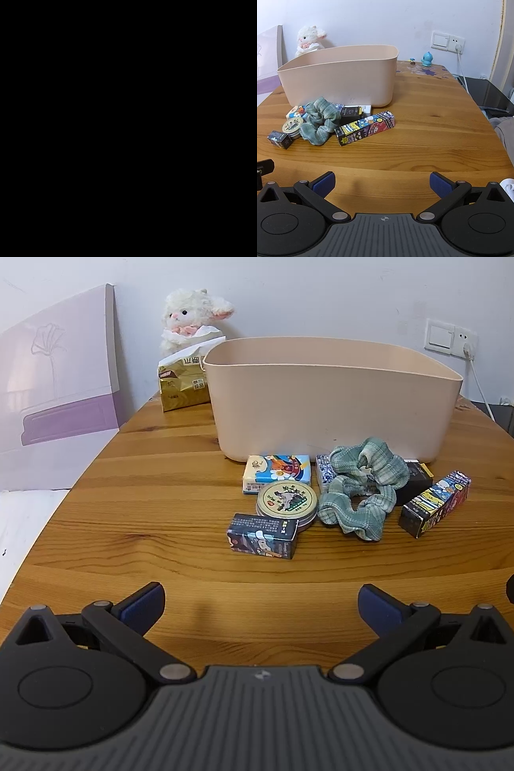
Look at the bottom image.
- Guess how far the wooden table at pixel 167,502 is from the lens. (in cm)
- Approximately 29.1 cm.
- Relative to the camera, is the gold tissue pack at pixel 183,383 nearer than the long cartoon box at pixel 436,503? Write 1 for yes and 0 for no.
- 0
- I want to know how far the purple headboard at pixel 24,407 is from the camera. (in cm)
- Approximately 61.4 cm.
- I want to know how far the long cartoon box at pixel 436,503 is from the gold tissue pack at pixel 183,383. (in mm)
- Approximately 424 mm.
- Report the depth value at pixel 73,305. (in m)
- Approximately 0.488 m.
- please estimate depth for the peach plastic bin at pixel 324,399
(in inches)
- Approximately 10.1 in.
